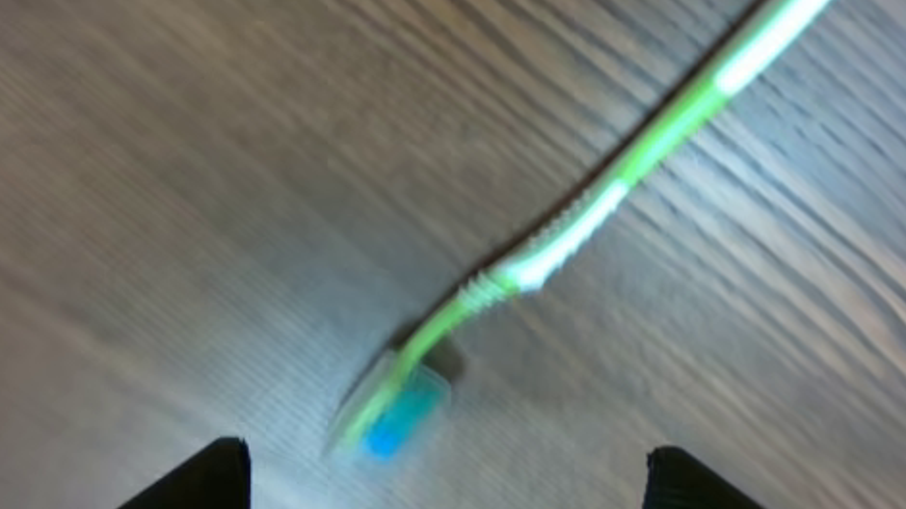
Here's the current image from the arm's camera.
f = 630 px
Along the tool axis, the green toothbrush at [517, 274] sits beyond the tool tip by 0.08m.
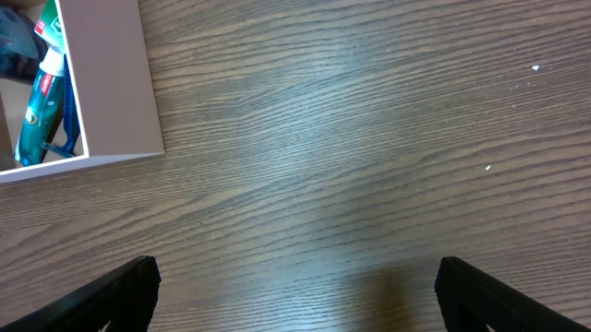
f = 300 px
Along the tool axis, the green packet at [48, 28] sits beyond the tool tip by 0.24m.
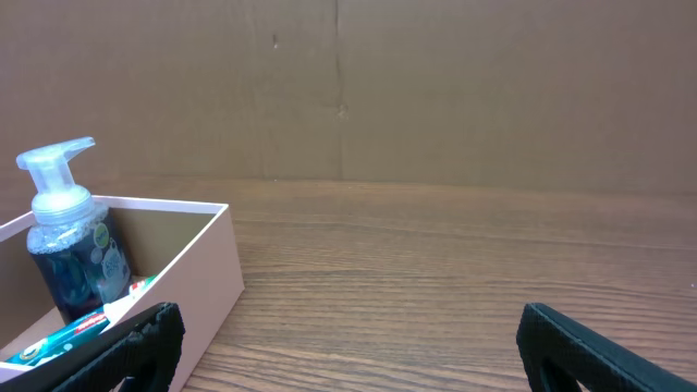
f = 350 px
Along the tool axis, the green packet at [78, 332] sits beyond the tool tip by 0.14m.
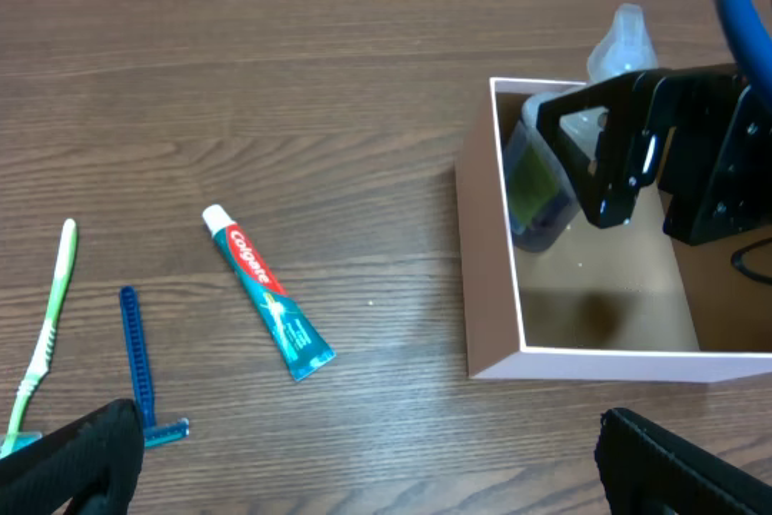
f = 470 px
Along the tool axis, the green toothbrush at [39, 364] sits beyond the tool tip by 0.18m.
